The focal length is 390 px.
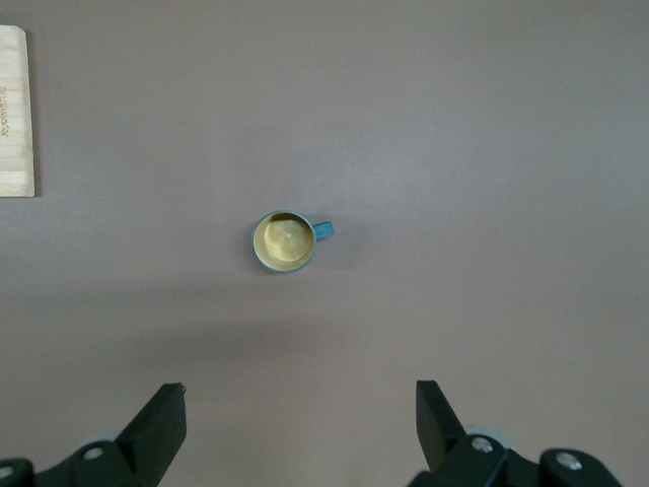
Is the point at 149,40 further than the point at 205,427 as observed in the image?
No

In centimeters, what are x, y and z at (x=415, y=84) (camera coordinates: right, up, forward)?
(13.3, 24.1, 58.8)

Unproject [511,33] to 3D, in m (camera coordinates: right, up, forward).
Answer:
(0.279, 0.319, 0.587)

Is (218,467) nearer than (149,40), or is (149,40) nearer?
(149,40)

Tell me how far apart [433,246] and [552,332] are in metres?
0.239

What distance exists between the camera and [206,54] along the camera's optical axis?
575mm

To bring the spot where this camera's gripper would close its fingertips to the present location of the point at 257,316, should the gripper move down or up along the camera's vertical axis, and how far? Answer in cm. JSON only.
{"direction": "down", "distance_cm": 4.9}

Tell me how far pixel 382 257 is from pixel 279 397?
27.3 centimetres

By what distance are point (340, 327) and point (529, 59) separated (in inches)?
19.73

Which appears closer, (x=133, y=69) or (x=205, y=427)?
(x=133, y=69)

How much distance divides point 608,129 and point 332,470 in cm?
69.0

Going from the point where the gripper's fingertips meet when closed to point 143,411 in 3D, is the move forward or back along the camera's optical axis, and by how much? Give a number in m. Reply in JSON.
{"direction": "back", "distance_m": 0.037}

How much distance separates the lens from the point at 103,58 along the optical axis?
1.873 feet

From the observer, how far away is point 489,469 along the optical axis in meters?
0.095

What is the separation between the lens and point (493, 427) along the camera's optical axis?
0.629m

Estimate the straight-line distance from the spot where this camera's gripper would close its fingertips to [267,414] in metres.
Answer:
0.504

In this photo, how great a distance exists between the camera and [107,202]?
586mm

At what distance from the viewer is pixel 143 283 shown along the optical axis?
59.6 cm

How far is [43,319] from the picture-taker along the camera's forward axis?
0.594 metres

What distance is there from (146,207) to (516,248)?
572 millimetres

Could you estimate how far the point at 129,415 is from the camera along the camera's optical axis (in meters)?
0.608

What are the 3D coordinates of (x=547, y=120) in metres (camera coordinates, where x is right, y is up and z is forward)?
(0.338, 0.192, 0.598)

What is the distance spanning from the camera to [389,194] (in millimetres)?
599

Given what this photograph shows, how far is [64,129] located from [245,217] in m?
0.297

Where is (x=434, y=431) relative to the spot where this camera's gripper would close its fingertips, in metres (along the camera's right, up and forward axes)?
(0.045, 0.001, -0.041)
